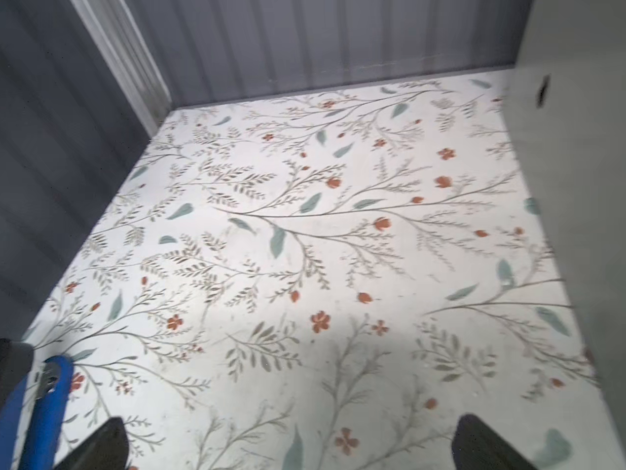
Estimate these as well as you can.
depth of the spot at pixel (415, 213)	0.312 meters
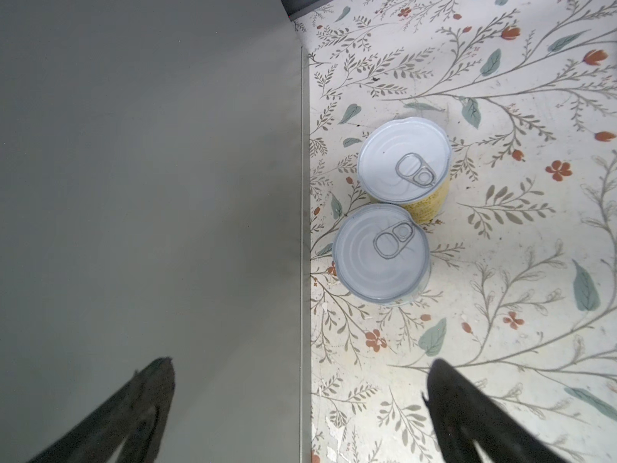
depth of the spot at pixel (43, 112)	0.093 meters
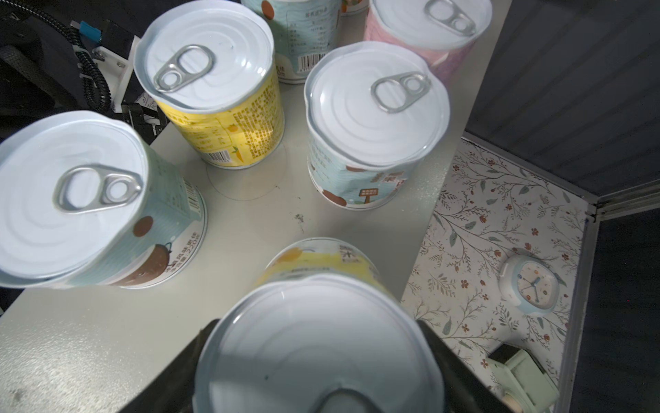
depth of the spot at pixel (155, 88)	0.120 meters
